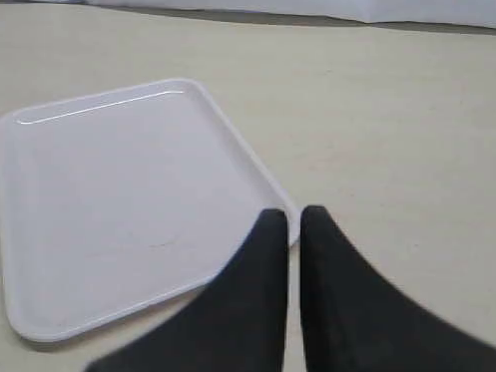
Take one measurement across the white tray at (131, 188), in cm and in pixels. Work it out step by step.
True size ≈ 19.7 cm
Edge pixels: (0, 240), (246, 144)
Apparent size = sqrt((246 - 0)^2 + (240 - 144)^2) = 264 px
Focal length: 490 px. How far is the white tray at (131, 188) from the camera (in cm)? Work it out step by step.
Distance from the camera = focal length * true size / apparent size = 490 * 19.7 / 264 = 36.6 cm
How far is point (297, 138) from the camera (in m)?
0.459
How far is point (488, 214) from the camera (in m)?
0.382
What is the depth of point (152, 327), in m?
0.296
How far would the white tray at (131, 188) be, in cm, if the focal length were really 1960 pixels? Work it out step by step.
Distance from the camera = focal length * true size / apparent size = 1960 * 19.7 / 264 = 146.3 cm
